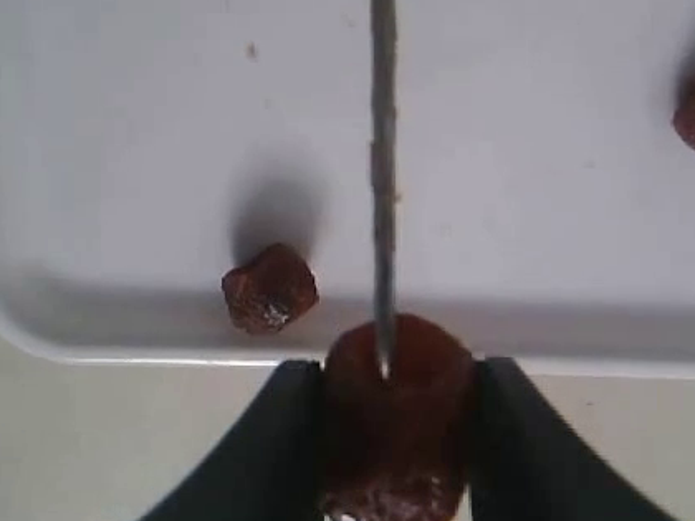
Of the spot at pixel (598, 179) and the date @ (393, 449), which one is farther from the camera?
A: the spot at pixel (598, 179) B: the date @ (393, 449)
=> A
Could you tell me how far apart the date @ (393, 449) and the spot at pixel (623, 455) really are?
A: 3.8 inches B: 7.6 inches C: 1.8 inches D: 15.4 inches
=> B
what is distance between the spot at pixel (288, 234) and the spot at pixel (133, 450)
A: 3.4 inches B: 1.5 inches C: 2.3 inches D: 5.2 inches
=> A
Need depth of the spot at pixel (194, 62) from the camera.
A: 4.9 inches B: 8.4 inches
=> B
